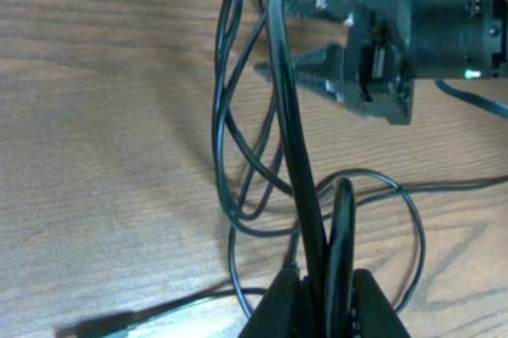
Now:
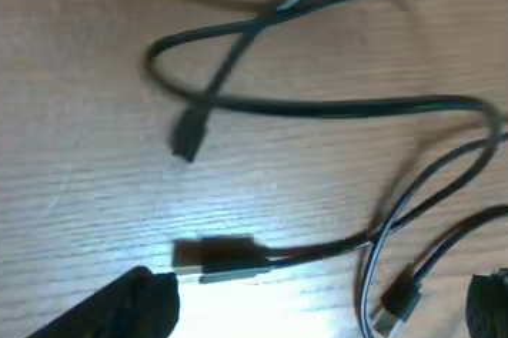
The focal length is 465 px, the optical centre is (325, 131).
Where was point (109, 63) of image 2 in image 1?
[67, 131]
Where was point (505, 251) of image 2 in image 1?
[362, 246]
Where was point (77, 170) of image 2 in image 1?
[44, 202]
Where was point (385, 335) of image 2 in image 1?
hidden
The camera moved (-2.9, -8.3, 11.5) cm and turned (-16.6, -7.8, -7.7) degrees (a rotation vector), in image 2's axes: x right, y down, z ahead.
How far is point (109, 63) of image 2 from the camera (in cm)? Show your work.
In image 1: (67, 131)
Lens distortion: small
With the camera's turn undone = (67, 131) rotated by (16.6, 7.8, 7.7) degrees = (145, -34)
Shift in y = -34 - 63 = -97 px
Pixels from centre = -34 - 131 = -165 px
Depth = (focal length * move down - pixels from centre * move ahead) / shift = (465 * (-8.3) - (-165) * 11.5) / (-97) = (-3859.5 - (-1897.5)) / (-97) = -1962 / (-97) = 20.2 cm
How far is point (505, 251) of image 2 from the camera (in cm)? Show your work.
In image 1: (362, 246)
Lens distortion: small
With the camera's turn undone = (362, 246) rotated by (16.6, 7.8, 7.7) degrees = (418, 118)
Shift in y = 118 - 251 = -133 px
Pixels from centre = 118 - 131 = -13 px
Depth = (focal length * move down - pixels from centre * move ahead) / shift = (465 * (-8.3) - (-13) * 11.5) / (-133) = (-3859.5 - (-149.5)) / (-133) = -3710 / (-133) = 27.9 cm
